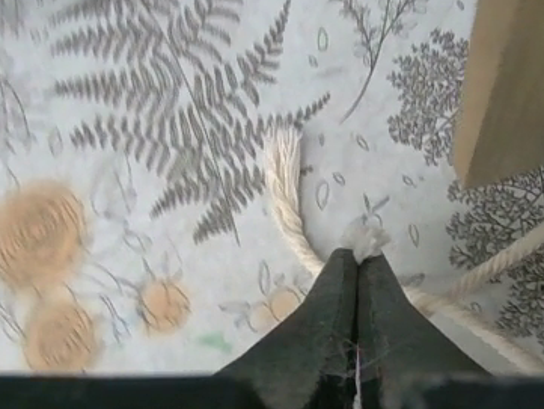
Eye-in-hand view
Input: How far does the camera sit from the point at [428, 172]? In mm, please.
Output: 226 millimeters.
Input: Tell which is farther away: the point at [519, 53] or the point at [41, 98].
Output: The point at [41, 98].
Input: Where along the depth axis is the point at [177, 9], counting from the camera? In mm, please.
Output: 261 millimeters.
